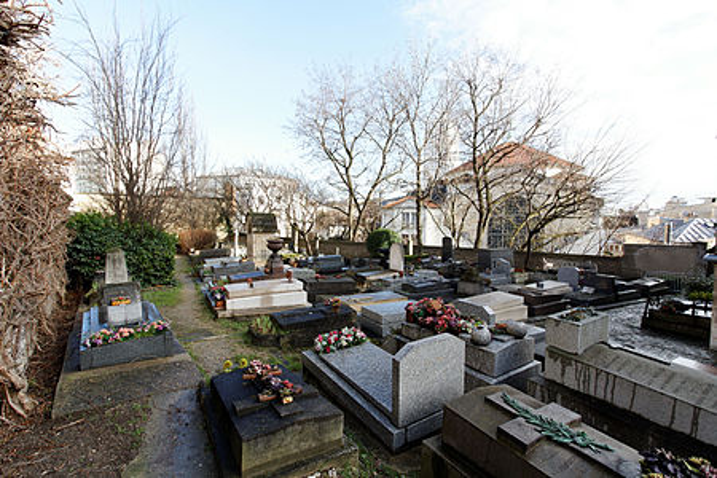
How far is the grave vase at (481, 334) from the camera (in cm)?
450.4
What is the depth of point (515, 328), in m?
4.773
